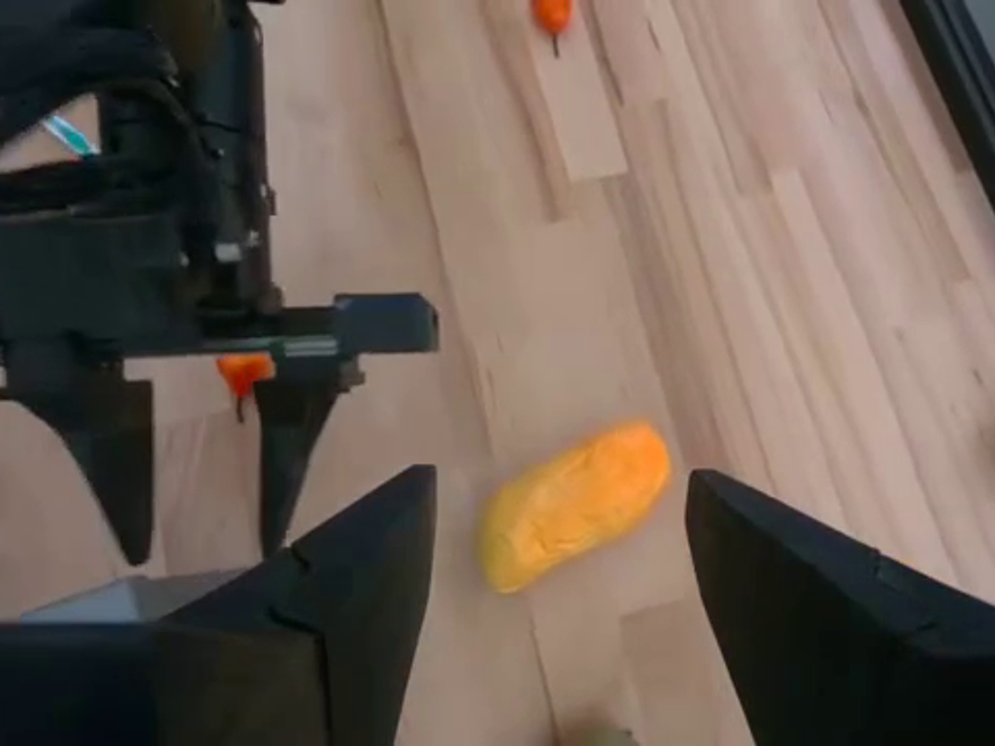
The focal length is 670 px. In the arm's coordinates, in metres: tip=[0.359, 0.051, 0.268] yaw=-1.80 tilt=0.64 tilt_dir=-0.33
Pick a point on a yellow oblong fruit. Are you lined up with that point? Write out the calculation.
Yellow oblong fruit: at (575, 504)
Spot straight below the gripper: (499, 542)
Offset right in the image ≈ 0.038 m
Offset up in the image ≈ 0.019 m
Image right, in the arm's axes = (cos(yaw), sin(yaw)) = (cos(-1.80), sin(-1.80)) = (-0.227, -0.974)
Image up, in the arm's axes = (-sin(yaw), cos(yaw)) = (0.974, -0.227)
Move = offset right × image right + offset up × image up = 0.038 × (-0.227, -0.974) + 0.019 × (0.974, -0.227) = (0.010, -0.041) m
Goal = tip + move = (0.359, 0.051) + (0.010, -0.041) = (0.369, 0.010) m
Length of the move = √(0.010² + (-0.041)²) = 0.042 m
Lined up (within 0.02 m)? 0.042 ≥ 0.02, so no
